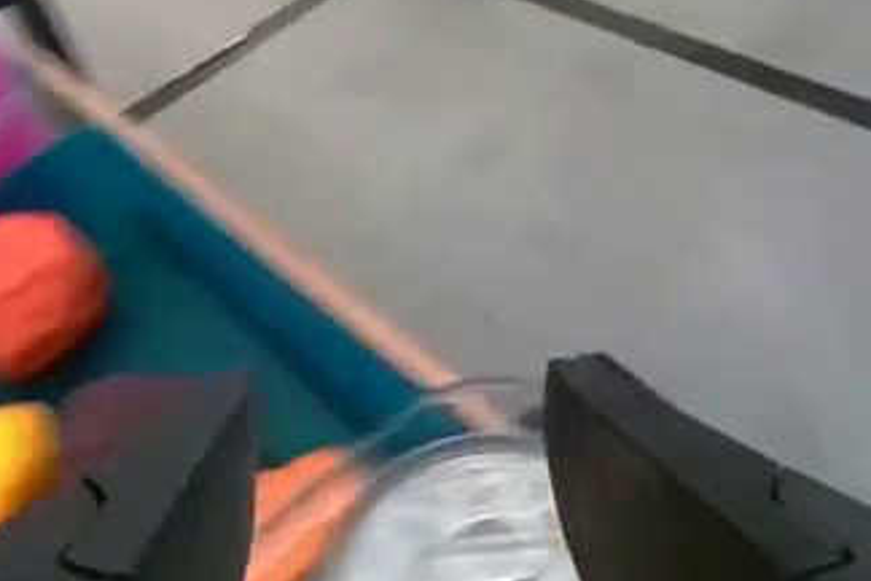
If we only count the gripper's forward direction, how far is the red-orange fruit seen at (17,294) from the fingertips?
23.7cm
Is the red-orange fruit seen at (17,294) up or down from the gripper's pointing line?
Down
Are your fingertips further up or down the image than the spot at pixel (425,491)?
Up
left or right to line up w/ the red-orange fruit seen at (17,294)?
Left
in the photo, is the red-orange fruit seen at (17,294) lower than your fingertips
No
